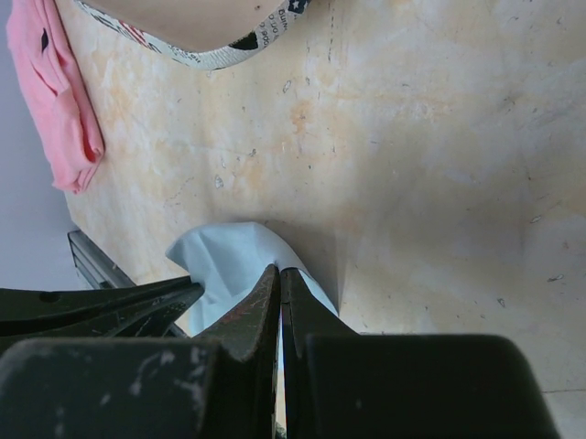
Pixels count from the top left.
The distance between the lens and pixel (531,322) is 11 cm.
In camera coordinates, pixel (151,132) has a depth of 28 cm.
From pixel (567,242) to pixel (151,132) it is 27 cm.
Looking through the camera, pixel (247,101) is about 18 cm away.
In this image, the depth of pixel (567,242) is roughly 10 cm.
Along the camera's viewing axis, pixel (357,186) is 14 cm out.
